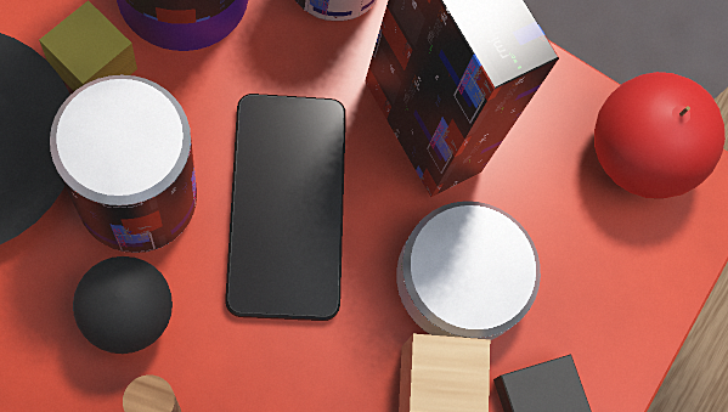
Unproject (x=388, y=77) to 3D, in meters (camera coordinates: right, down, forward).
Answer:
(0.015, -0.080, 0.670)

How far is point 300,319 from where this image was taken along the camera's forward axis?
26.13 inches

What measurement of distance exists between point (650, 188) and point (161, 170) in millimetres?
302

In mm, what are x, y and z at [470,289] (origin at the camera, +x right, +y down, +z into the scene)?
(64, 50, 650)

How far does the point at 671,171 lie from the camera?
66.0 centimetres

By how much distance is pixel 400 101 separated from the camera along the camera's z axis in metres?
0.670

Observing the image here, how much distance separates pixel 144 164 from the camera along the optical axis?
57.1 cm

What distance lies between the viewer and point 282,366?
0.659 meters

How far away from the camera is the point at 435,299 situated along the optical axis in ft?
2.119

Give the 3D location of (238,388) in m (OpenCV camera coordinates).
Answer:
(-0.075, 0.110, 0.652)

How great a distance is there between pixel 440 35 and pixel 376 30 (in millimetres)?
174

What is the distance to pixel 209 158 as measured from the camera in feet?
2.270

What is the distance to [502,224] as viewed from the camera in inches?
26.16

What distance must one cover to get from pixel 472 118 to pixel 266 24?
0.207m

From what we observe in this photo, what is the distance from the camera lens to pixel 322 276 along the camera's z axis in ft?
2.197
